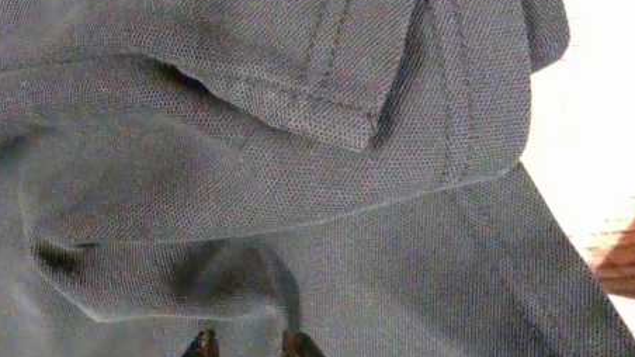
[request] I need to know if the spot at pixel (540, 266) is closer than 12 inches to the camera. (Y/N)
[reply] Y
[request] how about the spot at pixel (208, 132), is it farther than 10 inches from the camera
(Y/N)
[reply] N
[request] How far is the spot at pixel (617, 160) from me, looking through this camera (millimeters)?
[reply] 123 millimeters
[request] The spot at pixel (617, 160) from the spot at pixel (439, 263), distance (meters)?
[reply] 0.050 meters
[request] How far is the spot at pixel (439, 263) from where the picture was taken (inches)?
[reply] 5.2 inches
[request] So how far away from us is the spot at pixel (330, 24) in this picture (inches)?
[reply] 4.4 inches
